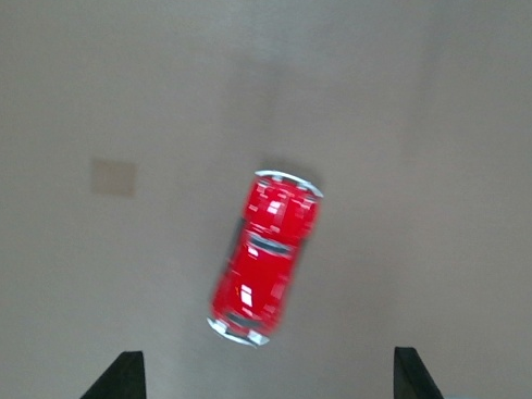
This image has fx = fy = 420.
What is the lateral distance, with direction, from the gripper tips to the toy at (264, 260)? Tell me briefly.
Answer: Close to 10 millimetres to the left.
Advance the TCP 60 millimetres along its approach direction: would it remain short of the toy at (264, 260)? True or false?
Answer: true
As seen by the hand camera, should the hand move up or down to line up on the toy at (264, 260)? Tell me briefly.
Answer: Go up to aim at the toy at (264, 260).
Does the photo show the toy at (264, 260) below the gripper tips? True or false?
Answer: False.
